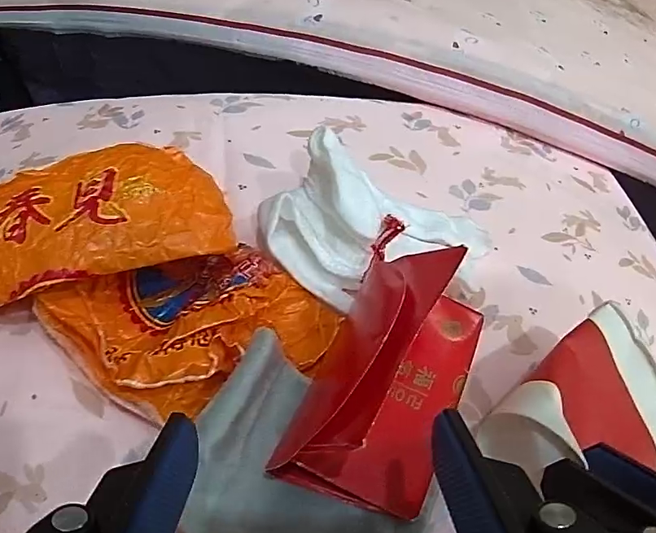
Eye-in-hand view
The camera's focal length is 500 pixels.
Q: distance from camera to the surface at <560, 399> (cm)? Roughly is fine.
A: 16
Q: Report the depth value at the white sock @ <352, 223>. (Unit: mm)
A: 212
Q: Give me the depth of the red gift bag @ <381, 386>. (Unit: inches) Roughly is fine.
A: 6
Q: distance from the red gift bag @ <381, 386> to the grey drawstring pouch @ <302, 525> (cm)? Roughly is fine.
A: 5
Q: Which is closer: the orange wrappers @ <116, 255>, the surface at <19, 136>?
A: orange wrappers @ <116, 255>
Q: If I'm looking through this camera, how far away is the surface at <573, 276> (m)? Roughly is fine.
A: 0.25
